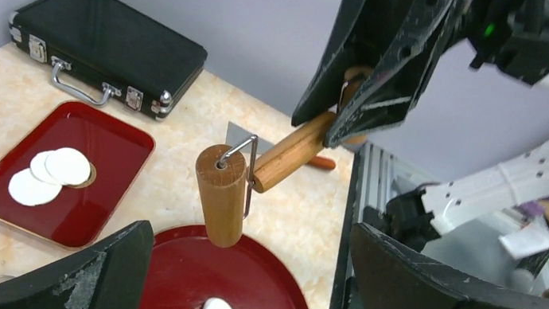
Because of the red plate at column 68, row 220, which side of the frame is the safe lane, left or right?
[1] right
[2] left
1
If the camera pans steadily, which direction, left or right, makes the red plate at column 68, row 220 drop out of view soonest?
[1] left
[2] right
2
